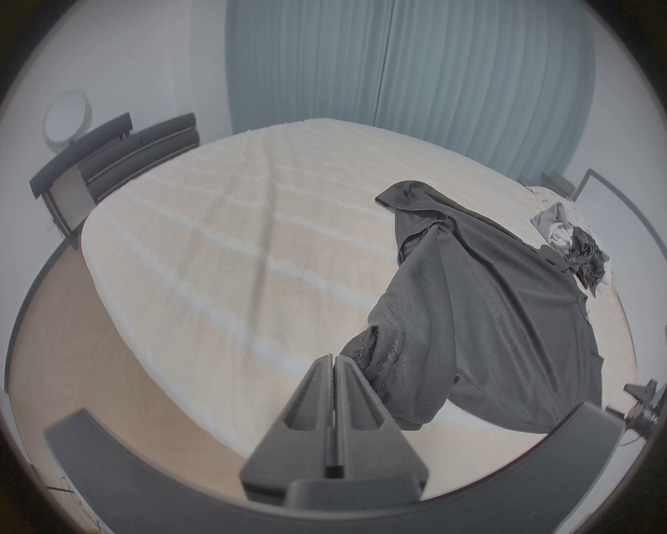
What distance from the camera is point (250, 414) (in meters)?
0.10

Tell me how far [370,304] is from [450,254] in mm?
132

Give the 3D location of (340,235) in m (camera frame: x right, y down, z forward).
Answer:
(0.011, -0.038, 0.222)

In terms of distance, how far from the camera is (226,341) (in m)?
0.13

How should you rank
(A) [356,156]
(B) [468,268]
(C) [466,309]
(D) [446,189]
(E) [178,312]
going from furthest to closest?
1. (A) [356,156]
2. (D) [446,189]
3. (B) [468,268]
4. (C) [466,309]
5. (E) [178,312]

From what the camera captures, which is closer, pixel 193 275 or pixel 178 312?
pixel 178 312

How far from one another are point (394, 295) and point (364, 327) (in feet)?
0.12

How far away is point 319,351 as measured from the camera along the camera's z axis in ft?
0.43

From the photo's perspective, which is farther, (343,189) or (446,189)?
(446,189)

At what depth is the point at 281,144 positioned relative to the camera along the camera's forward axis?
47.7cm

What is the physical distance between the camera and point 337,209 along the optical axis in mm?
261

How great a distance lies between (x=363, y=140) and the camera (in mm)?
600

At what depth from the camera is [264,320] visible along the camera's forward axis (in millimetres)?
142

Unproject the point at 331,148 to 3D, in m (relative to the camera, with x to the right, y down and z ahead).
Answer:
(-0.002, -0.353, 0.479)

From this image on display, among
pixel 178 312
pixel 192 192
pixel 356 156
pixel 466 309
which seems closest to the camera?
pixel 178 312

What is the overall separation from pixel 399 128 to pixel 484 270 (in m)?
1.53

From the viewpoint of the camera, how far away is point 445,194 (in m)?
0.35

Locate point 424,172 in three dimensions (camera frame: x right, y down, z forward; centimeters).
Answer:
(25.9, -26.4, 43.7)

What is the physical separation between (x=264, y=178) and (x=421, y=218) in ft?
0.92

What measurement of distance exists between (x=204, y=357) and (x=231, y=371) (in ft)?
0.09

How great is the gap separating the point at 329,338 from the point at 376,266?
0.311 feet

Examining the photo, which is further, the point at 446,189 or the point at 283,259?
the point at 446,189

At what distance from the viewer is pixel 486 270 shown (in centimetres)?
19.4
